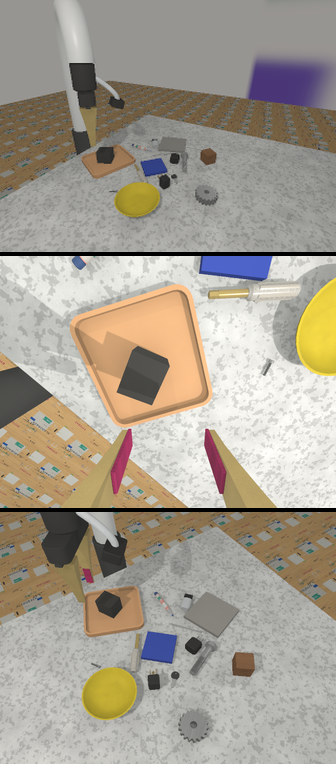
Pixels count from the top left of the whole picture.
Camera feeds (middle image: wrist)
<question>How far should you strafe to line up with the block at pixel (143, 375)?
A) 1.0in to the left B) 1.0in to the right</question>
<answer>A</answer>
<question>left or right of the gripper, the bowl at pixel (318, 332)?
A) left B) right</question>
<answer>B</answer>
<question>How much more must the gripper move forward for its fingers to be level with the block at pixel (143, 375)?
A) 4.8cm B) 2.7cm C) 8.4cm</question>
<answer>A</answer>
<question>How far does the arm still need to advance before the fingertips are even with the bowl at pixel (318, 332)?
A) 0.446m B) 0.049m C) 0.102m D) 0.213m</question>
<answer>C</answer>
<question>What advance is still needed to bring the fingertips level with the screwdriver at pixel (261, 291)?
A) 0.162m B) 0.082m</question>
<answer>B</answer>
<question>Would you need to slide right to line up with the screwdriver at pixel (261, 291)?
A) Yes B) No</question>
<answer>A</answer>
